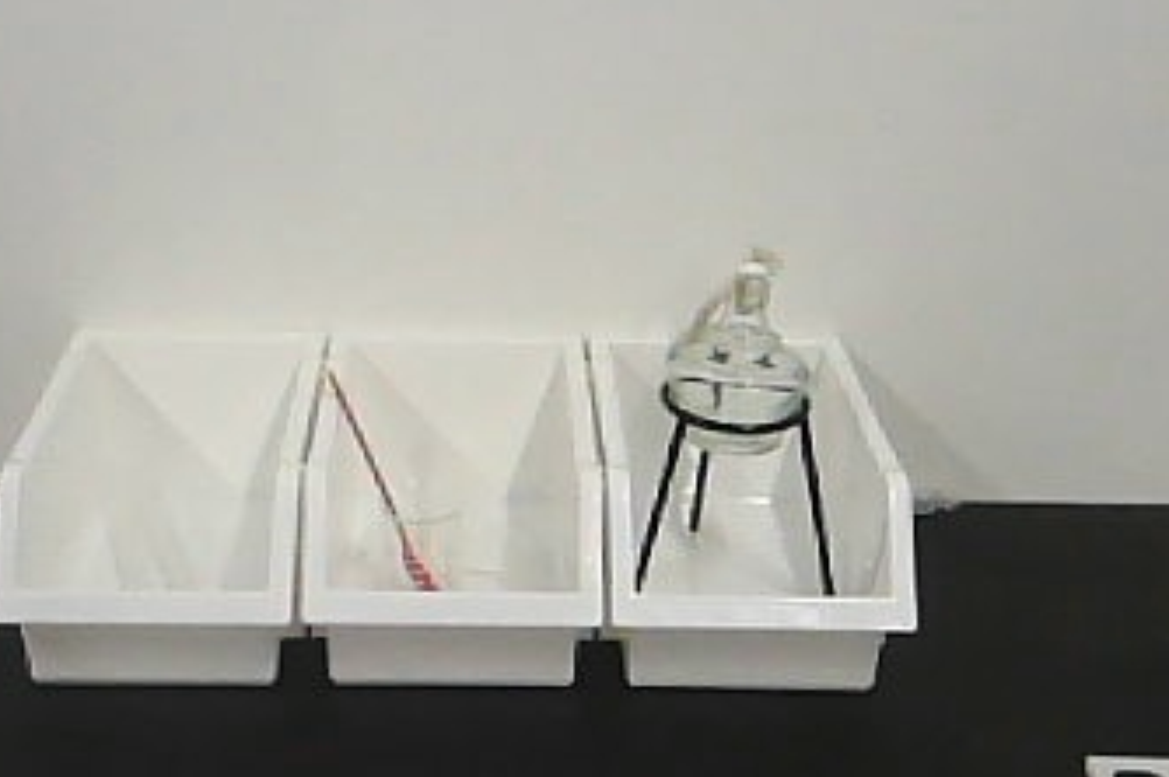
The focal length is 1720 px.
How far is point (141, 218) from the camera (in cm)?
102.6
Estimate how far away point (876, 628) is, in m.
0.869
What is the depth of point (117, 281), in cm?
104.3
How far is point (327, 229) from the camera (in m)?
1.031
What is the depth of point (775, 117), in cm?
99.4
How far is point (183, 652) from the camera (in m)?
0.897
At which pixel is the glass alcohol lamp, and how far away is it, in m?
(740, 397), 0.940 m
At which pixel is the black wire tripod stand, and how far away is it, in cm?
(827, 568), 99.4 cm
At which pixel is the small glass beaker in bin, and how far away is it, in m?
(425, 526), 1.043 m
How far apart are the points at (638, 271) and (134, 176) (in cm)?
30.5
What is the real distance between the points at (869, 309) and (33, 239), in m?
0.504
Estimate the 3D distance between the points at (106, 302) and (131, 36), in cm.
16.4
